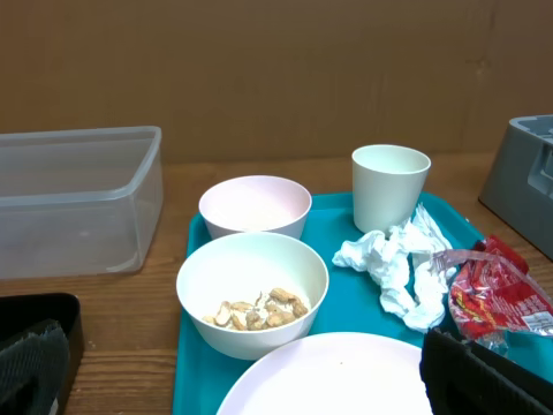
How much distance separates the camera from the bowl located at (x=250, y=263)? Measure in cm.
33.1 cm

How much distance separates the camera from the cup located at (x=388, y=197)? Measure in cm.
36.1 cm

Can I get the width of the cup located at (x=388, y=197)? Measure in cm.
6.3 cm

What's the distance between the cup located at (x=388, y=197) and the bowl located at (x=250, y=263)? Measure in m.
0.149 m

